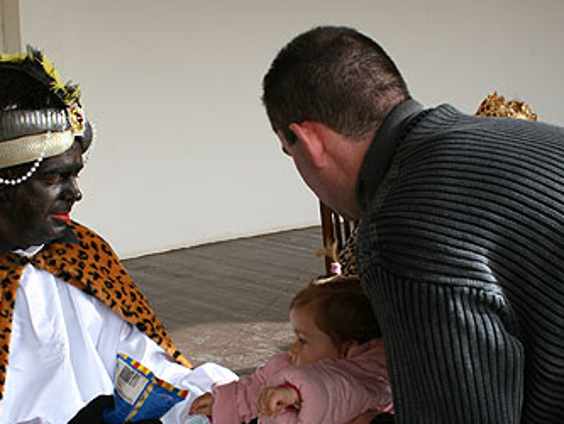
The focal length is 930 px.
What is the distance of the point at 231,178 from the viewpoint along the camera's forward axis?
8981mm

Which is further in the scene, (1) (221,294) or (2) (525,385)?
(1) (221,294)

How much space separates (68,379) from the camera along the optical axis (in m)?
2.24

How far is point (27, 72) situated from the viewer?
2.33m

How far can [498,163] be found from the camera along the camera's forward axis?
1.31 m

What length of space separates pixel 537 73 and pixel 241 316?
666 centimetres

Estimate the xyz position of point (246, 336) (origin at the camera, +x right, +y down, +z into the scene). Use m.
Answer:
(-0.22, 0.77, 5.72)

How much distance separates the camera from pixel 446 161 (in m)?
1.33

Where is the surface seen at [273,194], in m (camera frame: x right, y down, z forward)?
(-0.09, -0.18, 9.41)

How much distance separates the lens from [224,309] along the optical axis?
6382 millimetres

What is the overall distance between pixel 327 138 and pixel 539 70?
34.3ft

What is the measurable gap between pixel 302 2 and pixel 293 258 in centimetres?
265

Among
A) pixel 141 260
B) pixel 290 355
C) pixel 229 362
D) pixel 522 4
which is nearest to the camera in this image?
pixel 290 355

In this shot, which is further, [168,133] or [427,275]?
[168,133]

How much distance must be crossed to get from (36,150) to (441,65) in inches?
341

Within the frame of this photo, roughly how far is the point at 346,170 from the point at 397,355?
38cm

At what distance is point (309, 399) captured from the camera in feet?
5.75

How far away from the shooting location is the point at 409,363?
1286 millimetres

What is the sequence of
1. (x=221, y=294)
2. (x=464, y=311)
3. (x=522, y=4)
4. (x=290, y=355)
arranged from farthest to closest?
(x=522, y=4), (x=221, y=294), (x=290, y=355), (x=464, y=311)

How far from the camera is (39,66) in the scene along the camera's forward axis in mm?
2372

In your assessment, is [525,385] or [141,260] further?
[141,260]

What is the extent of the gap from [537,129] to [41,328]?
4.46 ft

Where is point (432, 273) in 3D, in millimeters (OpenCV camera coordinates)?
(202, 83, 1245)
